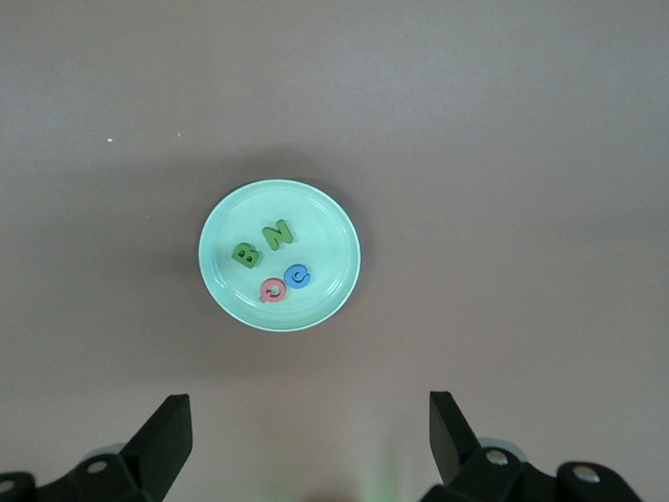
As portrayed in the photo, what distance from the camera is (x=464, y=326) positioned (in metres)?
0.56

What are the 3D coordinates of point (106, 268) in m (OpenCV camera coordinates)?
(-0.299, 0.020, 0.521)

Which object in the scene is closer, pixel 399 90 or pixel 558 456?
pixel 399 90

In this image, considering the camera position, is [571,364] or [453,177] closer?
[453,177]

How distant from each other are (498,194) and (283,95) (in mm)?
288

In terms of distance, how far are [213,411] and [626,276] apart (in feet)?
2.02

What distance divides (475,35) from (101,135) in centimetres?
44.4

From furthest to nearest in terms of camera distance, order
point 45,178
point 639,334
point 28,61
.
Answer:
1. point 639,334
2. point 45,178
3. point 28,61

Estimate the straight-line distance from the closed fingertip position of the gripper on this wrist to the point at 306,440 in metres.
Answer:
0.51

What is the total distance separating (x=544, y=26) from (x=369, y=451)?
61.8 cm

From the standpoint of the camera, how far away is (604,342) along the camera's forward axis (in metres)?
0.58

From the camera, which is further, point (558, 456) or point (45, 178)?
point (558, 456)

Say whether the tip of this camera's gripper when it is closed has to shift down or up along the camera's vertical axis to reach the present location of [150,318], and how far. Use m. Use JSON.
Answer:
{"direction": "down", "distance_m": 0.029}

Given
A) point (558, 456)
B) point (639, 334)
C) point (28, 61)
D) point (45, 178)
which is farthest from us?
point (558, 456)

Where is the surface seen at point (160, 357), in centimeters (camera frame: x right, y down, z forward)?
(-24.7, 14.7, 56.5)

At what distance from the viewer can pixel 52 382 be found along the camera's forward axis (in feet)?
1.88

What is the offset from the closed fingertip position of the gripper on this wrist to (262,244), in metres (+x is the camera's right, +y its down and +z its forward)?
(-0.083, -0.070, 0.350)

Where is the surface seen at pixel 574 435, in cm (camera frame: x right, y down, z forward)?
(37.4, 28.8, 63.1)

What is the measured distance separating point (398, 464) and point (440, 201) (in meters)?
0.42

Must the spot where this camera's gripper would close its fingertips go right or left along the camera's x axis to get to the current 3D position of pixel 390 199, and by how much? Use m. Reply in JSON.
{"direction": "right", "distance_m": 0.078}

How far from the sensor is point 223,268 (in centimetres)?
51.8

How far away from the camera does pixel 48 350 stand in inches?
21.92

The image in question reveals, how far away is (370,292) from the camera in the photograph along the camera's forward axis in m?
0.54

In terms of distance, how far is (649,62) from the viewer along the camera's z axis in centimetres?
46.3

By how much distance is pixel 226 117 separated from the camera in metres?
0.47

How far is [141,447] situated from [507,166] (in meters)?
0.49

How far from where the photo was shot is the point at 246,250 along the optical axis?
1.670ft
